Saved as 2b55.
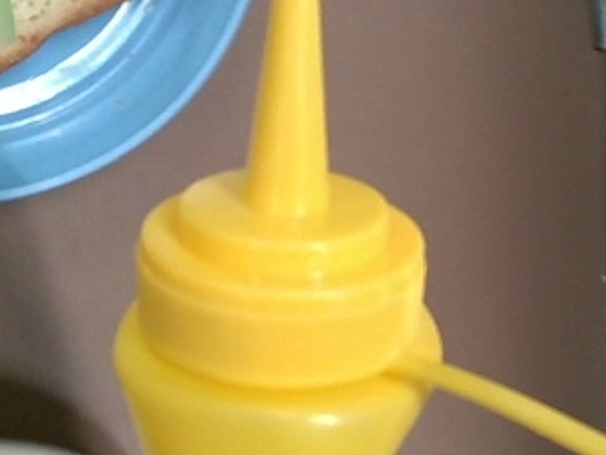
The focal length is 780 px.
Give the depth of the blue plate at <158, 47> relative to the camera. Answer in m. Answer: 0.263 m.
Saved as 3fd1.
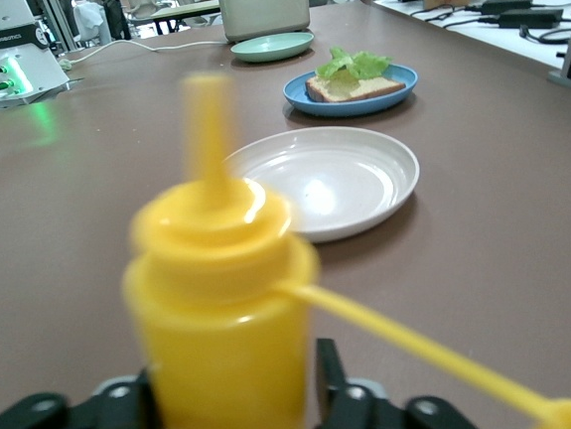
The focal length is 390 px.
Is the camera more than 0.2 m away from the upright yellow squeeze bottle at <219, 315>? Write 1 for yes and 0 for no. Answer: 0
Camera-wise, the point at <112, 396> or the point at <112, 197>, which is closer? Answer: The point at <112, 396>.
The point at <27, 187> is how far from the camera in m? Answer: 0.487 m.
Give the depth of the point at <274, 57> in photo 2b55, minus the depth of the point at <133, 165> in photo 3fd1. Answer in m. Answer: -0.406 m.
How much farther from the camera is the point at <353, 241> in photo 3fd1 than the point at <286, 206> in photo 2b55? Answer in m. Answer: 0.219 m.
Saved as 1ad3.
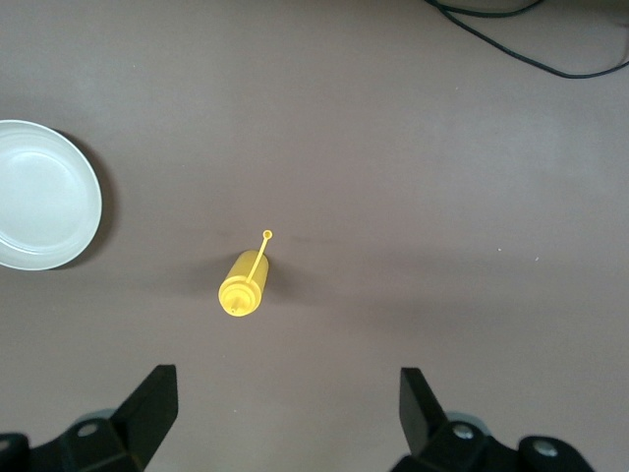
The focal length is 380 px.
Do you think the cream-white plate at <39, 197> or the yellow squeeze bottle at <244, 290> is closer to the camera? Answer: The yellow squeeze bottle.
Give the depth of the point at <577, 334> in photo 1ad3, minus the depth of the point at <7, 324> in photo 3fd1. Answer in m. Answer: 0.336 m.
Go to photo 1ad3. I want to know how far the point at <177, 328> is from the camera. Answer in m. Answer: 0.575 m.
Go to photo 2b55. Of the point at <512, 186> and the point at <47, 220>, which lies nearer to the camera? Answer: The point at <47, 220>.
